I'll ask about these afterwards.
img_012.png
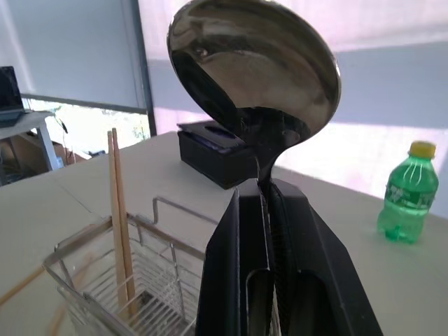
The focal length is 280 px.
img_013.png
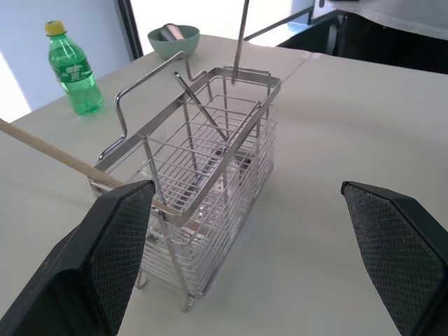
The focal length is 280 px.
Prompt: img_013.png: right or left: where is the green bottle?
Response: left

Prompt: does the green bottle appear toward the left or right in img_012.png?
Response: right

